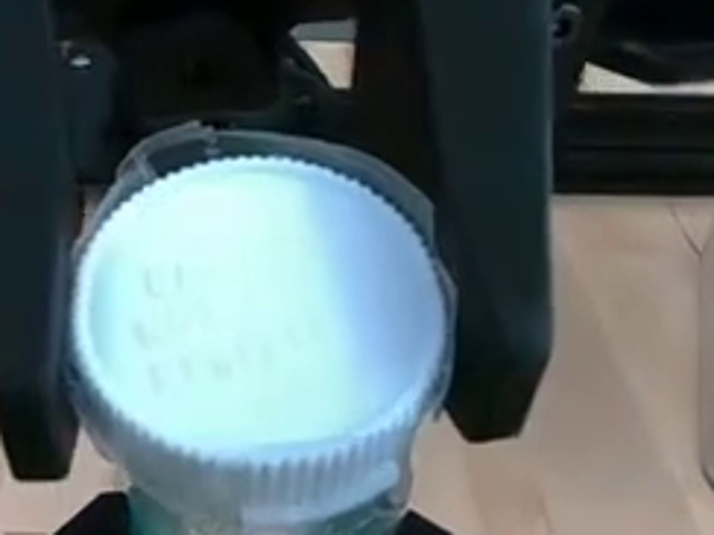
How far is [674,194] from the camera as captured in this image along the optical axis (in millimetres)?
507

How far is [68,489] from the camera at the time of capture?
298 mm

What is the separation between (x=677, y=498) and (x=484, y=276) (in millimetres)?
276

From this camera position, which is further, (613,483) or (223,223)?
(613,483)

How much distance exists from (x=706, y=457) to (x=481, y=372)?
285 millimetres

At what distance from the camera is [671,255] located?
462mm

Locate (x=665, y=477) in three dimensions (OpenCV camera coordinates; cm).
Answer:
(10.2, 7.2, 34.2)

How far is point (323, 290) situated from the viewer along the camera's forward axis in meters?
0.081

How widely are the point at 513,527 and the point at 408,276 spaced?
249 millimetres

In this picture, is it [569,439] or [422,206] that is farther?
[569,439]

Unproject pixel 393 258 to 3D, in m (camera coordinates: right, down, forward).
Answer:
(0.003, -0.001, 0.084)

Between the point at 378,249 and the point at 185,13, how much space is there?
52mm

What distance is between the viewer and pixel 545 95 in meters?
0.088

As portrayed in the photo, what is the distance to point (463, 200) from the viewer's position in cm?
8.6

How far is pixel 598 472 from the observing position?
33.9cm

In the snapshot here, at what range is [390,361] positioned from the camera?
0.258 feet

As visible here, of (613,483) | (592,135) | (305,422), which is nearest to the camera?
(305,422)
